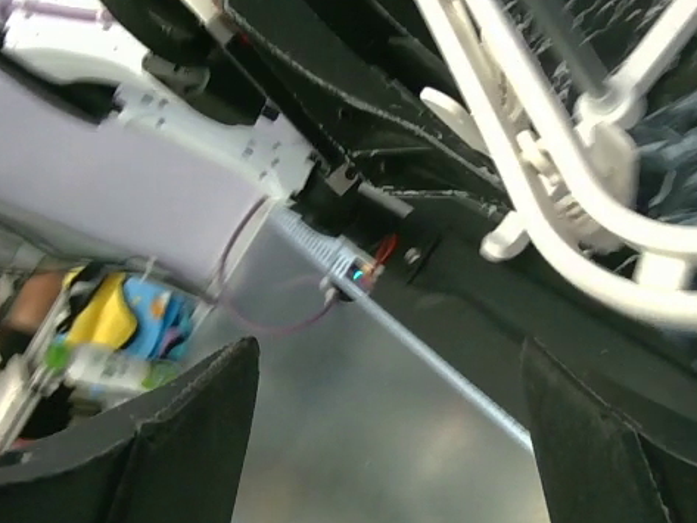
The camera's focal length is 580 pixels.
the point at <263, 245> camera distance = 93 cm.
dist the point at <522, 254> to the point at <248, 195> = 53 cm.
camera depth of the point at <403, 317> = 66 cm.
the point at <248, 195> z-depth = 97 cm.
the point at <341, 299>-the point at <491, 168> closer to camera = The point at <491, 168>.
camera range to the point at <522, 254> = 58 cm.
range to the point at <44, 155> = 80 cm.
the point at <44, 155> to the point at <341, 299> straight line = 44 cm.
